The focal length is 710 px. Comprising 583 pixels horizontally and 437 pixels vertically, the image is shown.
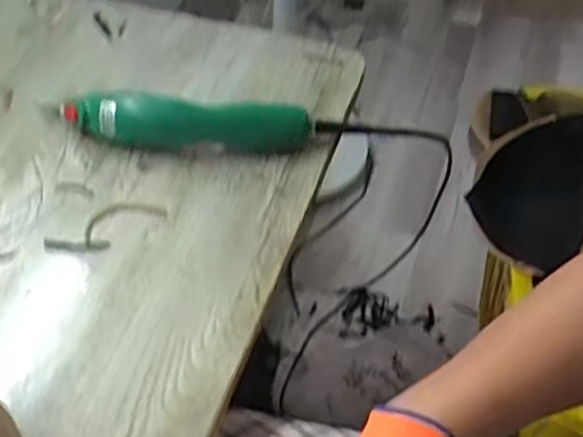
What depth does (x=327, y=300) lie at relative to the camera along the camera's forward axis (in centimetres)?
117.9

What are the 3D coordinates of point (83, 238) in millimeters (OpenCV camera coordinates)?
(-163, 15, 555)

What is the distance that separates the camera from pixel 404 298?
4.563 ft

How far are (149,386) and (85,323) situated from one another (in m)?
0.073

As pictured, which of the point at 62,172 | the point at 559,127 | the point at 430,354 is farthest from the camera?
the point at 430,354

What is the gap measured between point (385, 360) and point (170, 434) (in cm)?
55.4

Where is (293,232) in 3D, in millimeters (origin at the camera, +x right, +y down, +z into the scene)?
(2, 11, 555)

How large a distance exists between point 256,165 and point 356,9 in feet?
5.263

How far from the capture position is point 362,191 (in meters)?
1.458

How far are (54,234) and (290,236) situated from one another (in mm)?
186

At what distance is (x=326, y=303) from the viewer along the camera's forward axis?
3.858ft

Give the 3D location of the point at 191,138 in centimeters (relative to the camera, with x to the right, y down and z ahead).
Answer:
(-9.0, -7.2, 64.3)

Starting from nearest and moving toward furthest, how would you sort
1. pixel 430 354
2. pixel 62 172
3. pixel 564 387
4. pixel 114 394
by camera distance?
pixel 564 387 < pixel 114 394 < pixel 62 172 < pixel 430 354

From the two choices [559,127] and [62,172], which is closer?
[62,172]

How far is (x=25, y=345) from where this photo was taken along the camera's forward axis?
1.593 ft

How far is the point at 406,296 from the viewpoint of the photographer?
1380mm

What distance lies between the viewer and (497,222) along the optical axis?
800 mm

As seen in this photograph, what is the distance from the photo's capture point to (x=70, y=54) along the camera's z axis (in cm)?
76.9

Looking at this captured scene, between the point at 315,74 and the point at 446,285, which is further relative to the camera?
the point at 446,285

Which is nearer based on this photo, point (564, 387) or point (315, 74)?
point (564, 387)

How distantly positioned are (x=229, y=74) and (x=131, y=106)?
0.122 metres

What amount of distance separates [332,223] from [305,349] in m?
0.330

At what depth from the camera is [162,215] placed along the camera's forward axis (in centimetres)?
57.7
